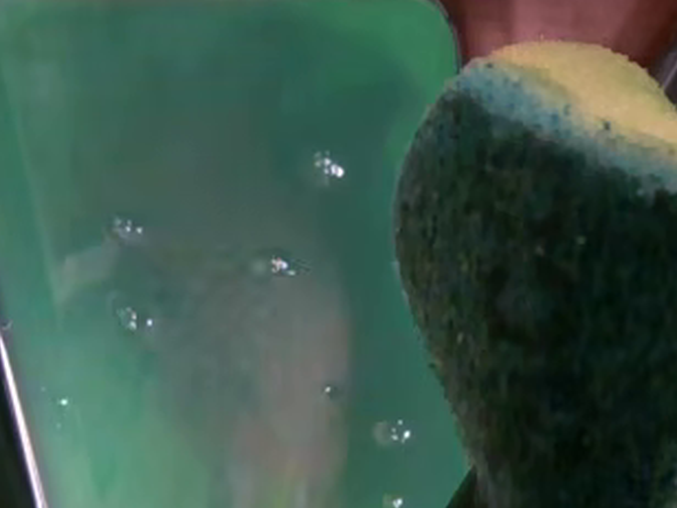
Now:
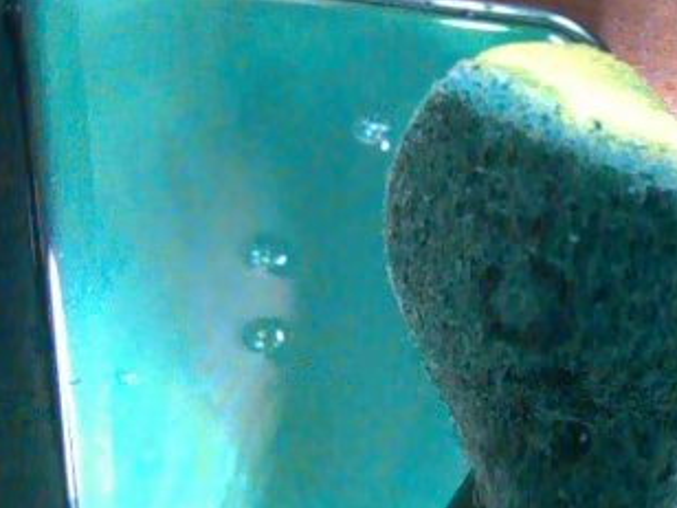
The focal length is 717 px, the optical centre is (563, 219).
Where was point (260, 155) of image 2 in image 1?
[160, 150]
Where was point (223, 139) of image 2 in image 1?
[124, 139]
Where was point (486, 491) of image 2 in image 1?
on the gripper
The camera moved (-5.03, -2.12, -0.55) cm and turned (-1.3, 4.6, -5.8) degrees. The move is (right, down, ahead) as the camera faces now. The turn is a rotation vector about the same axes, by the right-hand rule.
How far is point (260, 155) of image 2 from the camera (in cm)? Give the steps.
In image 1: (160, 150)
Lens distortion: small
Corrected for the turn = (160, 150) rotated by (1.3, -4.6, 5.8) degrees = (90, 84)
Disparity in x = 90 − 260 = -170 px
Pixels from centre = 90 − 563 = -473 px
Depth = (focal length × move right − pixels from centre × move ahead) ÷ disparity = (717 × (-5.03) − (-473) × (-0.55)) ÷ (-170) = (-3606.51 − 260.15) ÷ (-170) = -3866.66 ÷ (-170) = 22.7 cm
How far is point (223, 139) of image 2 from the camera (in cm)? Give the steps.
In image 1: (124, 139)
Lens distortion: small
Corrected for the turn = (124, 139) rotated by (1.3, -4.6, 5.8) degrees = (51, 68)
Disparity in x = 51 − 223 = -172 px
Pixels from centre = 51 − 563 = -512 px
Depth = (focal length × move right − pixels from centre × move ahead) ÷ disparity = (717 × (-5.03) − (-512) × (-0.55)) ÷ (-172) = (-3606.51 − 281.6) ÷ (-172) = -3888.11 ÷ (-172) = 22.6 cm
